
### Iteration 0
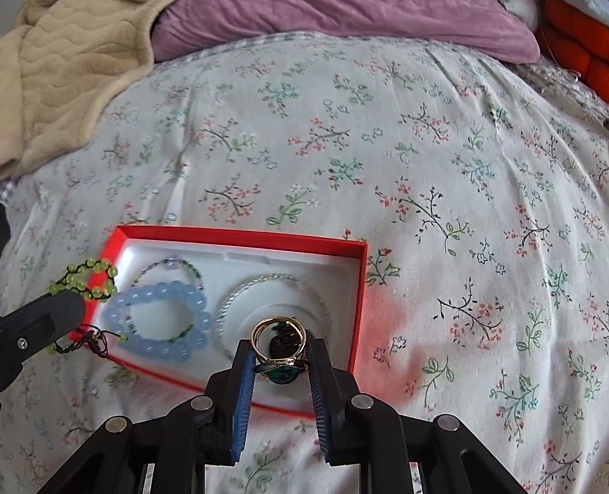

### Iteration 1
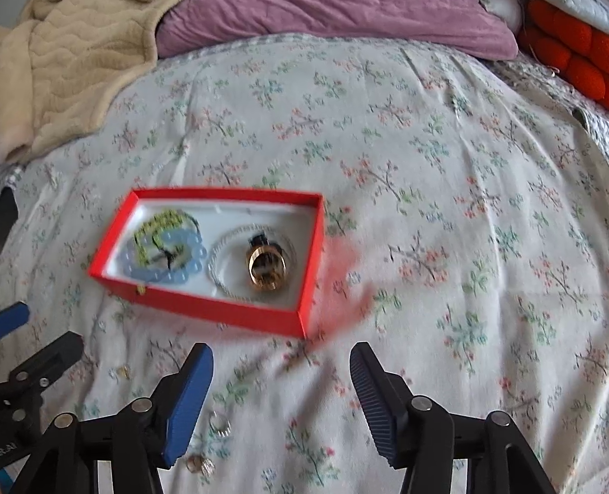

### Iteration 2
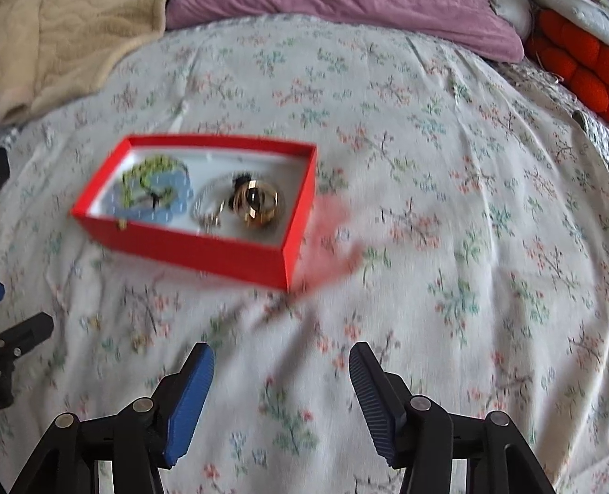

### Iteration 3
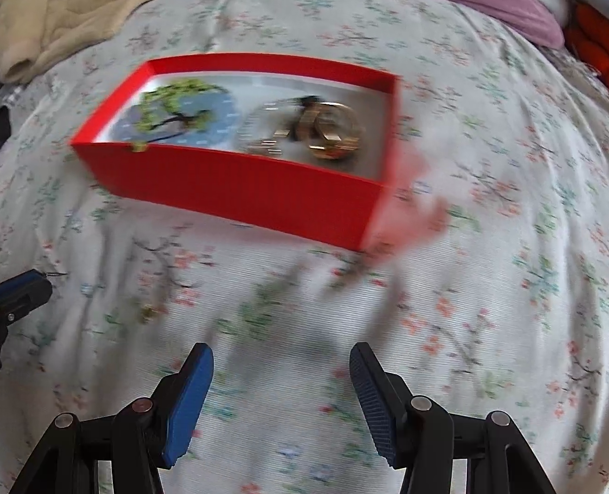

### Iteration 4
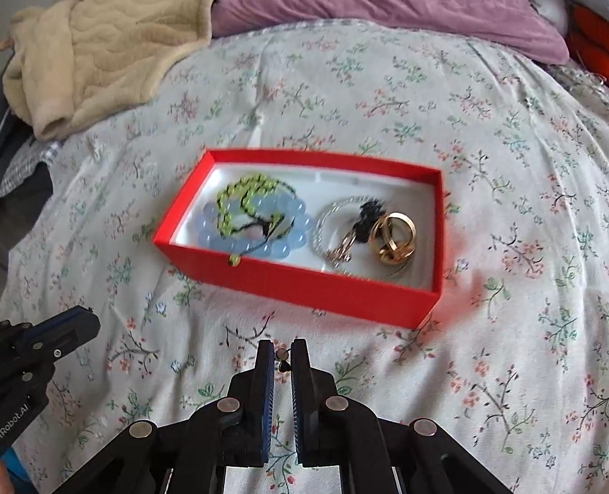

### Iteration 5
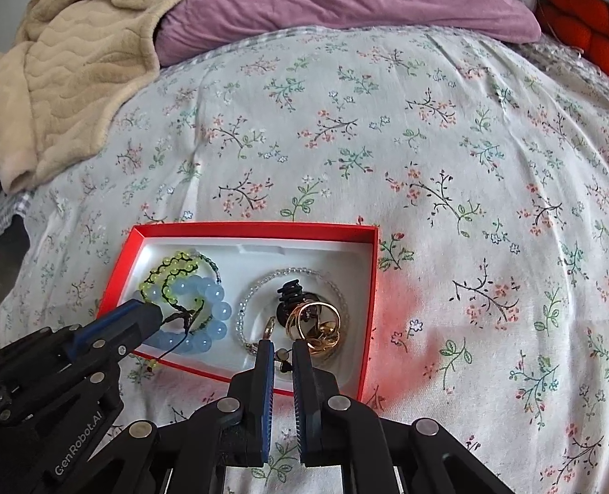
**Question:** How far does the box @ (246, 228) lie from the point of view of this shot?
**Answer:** 17.6 cm

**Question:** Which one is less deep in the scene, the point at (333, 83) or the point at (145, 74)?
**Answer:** The point at (333, 83)

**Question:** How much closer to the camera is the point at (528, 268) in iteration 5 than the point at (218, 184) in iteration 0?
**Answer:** 9.4 cm

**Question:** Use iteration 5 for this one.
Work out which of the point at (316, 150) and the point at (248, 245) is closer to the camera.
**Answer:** The point at (248, 245)

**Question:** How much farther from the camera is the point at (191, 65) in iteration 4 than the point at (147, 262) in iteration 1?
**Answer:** 19.3 cm

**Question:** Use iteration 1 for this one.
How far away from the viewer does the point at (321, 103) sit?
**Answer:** 33.3 cm

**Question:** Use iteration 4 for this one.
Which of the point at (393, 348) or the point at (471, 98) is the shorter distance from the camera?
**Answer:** The point at (393, 348)

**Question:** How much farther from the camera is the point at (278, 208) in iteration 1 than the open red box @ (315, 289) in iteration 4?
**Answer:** 5.9 cm

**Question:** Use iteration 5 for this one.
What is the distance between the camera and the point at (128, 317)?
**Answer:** 13.2 cm

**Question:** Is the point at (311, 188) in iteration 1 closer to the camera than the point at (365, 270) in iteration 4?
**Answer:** No

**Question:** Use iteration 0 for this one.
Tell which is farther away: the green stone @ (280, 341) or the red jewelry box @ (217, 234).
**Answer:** The red jewelry box

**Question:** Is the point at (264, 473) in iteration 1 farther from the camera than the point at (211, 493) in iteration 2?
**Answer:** Yes

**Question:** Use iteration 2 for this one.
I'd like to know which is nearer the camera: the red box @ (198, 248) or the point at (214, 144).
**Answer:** The red box @ (198, 248)

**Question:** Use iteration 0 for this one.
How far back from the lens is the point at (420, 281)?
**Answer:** 19.1 cm

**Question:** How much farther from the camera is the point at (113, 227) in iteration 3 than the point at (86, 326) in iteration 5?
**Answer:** 4.0 cm

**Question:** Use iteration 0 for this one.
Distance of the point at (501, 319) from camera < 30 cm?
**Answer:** Yes

